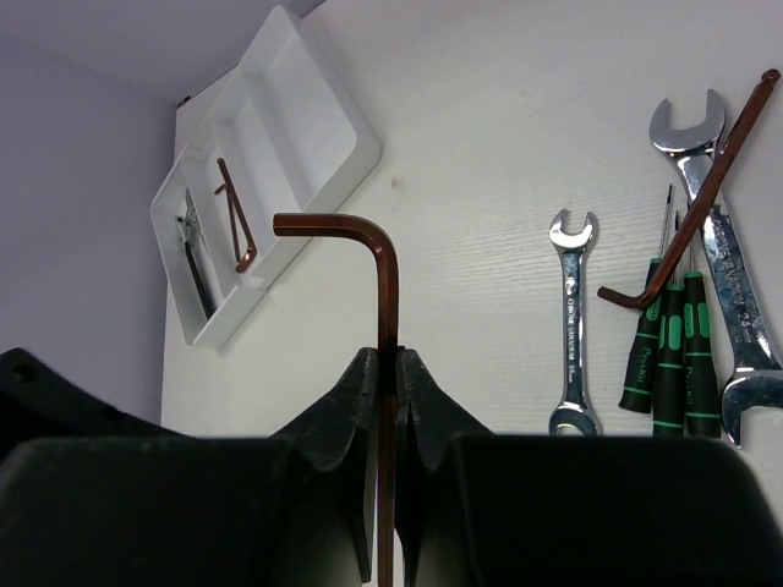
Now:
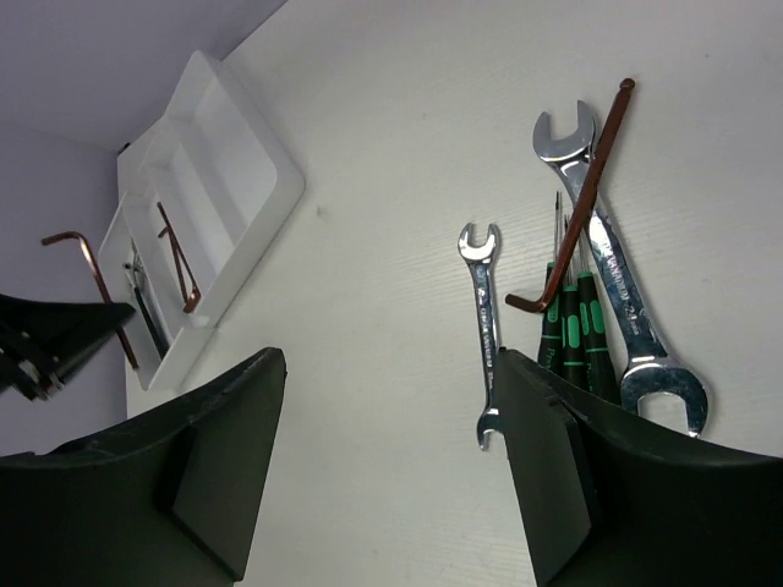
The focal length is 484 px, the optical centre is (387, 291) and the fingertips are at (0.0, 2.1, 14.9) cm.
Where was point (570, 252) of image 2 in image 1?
[682, 250]
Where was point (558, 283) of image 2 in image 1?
[664, 281]
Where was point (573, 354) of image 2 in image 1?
[671, 355]
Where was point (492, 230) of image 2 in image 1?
[590, 219]
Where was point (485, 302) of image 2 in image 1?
[573, 293]
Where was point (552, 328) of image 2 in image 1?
[650, 326]
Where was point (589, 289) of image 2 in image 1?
[696, 290]
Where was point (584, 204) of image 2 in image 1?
[704, 201]
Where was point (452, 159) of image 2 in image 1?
[550, 141]
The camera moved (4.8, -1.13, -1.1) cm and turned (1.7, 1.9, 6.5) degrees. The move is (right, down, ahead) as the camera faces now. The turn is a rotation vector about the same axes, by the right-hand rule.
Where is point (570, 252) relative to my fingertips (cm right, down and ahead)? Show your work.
In image 1: (682, 250)
Lens distortion: small
With the camera's turn undone = (682, 250) rotated by (-1.7, -1.9, -6.5) degrees = (654, 234)
Disparity in x = 654 - 570 = 84 px
Pixels from centre = 654 - 387 = 267 px
Depth = (focal length * move right - pixels from centre * move ahead) / disparity = (484 * 4.8 - 267 * (-1.1)) / 84 = (2323.2 - (-293.7)) / 84 = 2616.9 / 84 = 31.2 cm
Right of the camera = (x - centre x) * depth / focal length = (570 - 387) * 31.2 / 484 = 11.8 cm
Down from the camera = (y - centre y) * depth / focal length = (252 - 291) * 31.2 / 484 = -2.5 cm
From the fingertips = (right, down, depth) - fingertips = (11.8, -2.5, 31.2) - (0.0, 2.1, 14.9) = (11.8, -4.6, 16.3) cm
Between the fingers? no
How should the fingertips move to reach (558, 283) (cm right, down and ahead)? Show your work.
In image 1: (664, 281)
Lens distortion: small
With the camera's turn undone = (664, 281) rotated by (-1.7, -1.9, -6.5) degrees = (641, 266)
Disparity in x = 641 - 558 = 83 px
Pixels from centre = 641 - 387 = 254 px
Depth = (focal length * move right - pixels from centre * move ahead) / disparity = (484 * 4.8 - 254 * (-1.1)) / 83 = (2323.2 - (-279.4)) / 83 = 2602.6 / 83 = 31.4 cm
Right of the camera = (x - centre x) * depth / focal length = (558 - 387) * 31.4 / 484 = 11.1 cm
Down from the camera = (y - centre y) * depth / focal length = (283 - 291) * 31.4 / 484 = -0.5 cm
From the fingertips = (right, down, depth) - fingertips = (11.1, -0.5, 31.4) - (0.0, 2.1, 14.9) = (11.1, -2.6, 16.5) cm
Between the fingers? no
